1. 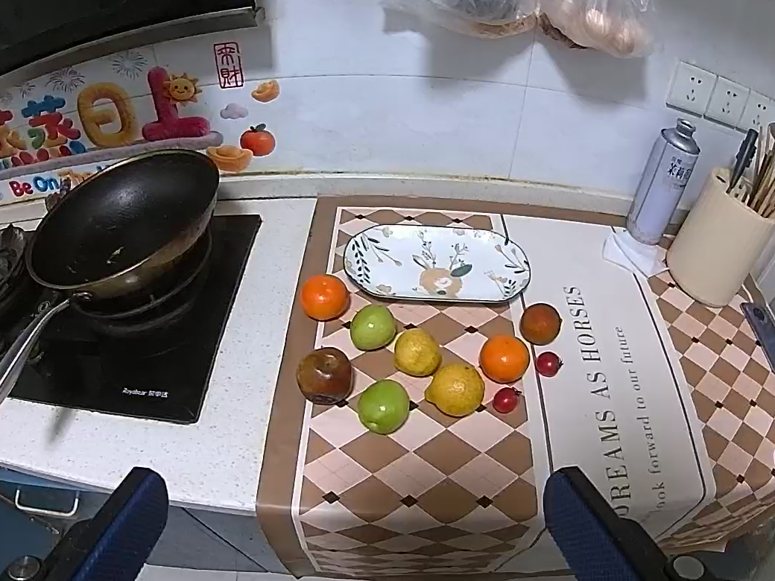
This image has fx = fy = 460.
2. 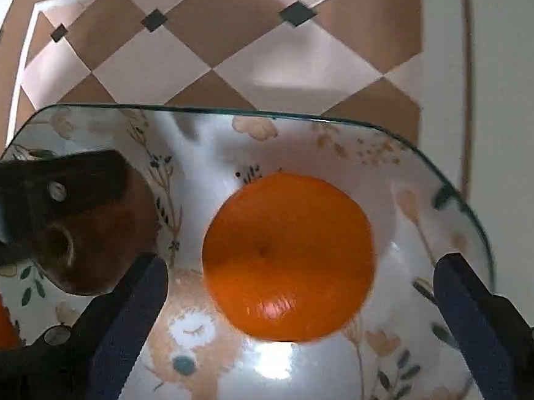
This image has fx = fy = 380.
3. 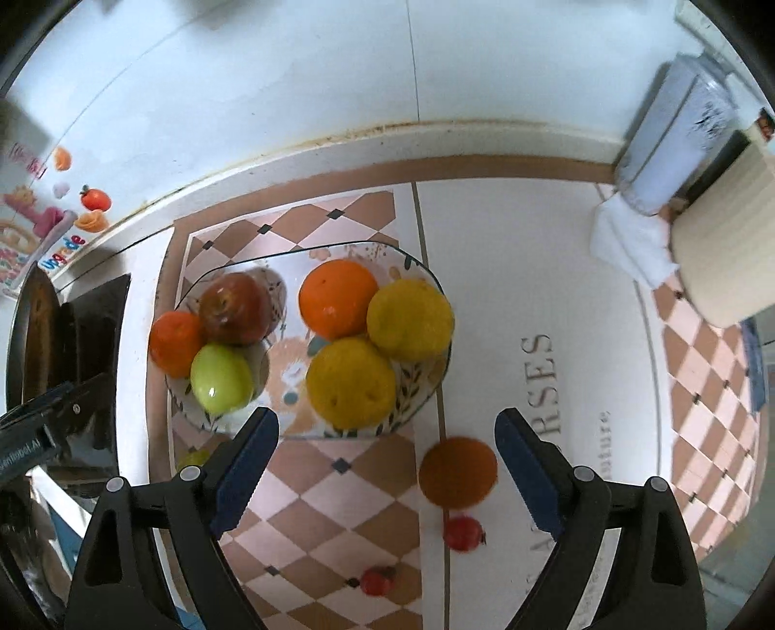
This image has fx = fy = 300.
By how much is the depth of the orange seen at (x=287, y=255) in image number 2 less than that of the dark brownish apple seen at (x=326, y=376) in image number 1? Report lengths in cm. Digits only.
40.6

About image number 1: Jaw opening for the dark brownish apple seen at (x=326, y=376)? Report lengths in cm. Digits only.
6.8

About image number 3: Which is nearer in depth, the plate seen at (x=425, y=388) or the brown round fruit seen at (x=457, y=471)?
brown round fruit

